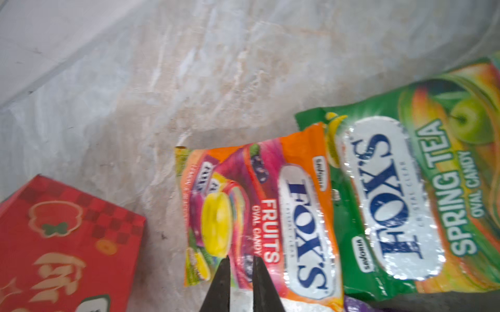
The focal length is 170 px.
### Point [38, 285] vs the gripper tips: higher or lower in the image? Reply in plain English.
Point [38, 285] is lower in the image.

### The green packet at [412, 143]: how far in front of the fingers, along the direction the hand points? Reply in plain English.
Looking down the gripper's axis, the fingertips are behind the green packet at [412, 143] by 0.037 m.

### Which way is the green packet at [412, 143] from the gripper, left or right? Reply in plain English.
To line up with the green packet at [412, 143], the gripper must shift right.

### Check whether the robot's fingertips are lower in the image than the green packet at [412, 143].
Yes.

